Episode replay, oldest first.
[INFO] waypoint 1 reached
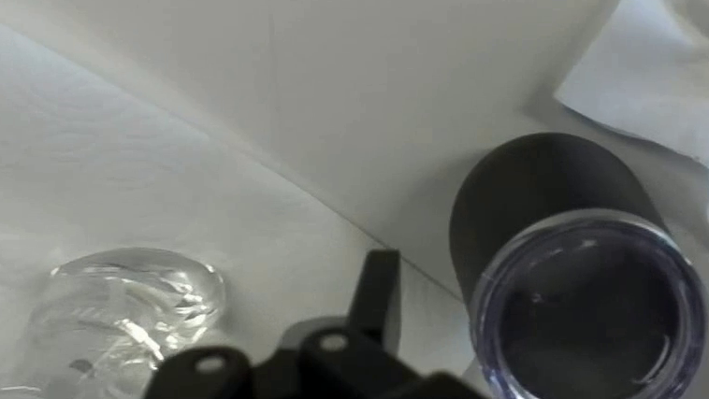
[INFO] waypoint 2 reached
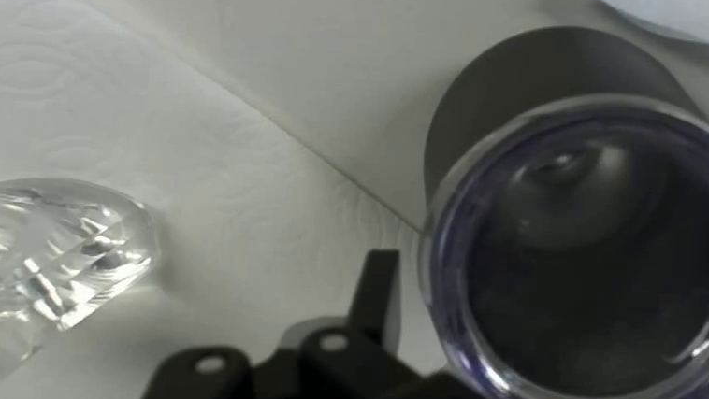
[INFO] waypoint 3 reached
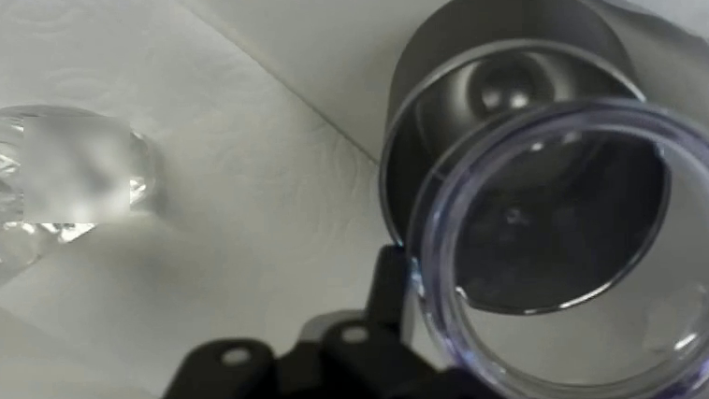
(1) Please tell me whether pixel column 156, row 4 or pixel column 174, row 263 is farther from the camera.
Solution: Pixel column 174, row 263
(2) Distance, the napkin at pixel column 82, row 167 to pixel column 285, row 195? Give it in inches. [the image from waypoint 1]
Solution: Around 3.6in
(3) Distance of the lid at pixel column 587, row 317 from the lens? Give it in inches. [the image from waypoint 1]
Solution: Around 9.3in
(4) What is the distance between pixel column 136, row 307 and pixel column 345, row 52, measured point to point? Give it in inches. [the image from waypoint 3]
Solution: Around 6.8in
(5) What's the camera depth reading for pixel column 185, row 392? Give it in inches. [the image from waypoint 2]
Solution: Around 4.1in
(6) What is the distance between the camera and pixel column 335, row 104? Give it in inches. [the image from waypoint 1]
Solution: Around 12.7in
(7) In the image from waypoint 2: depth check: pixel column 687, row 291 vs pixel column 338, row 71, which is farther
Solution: Pixel column 338, row 71
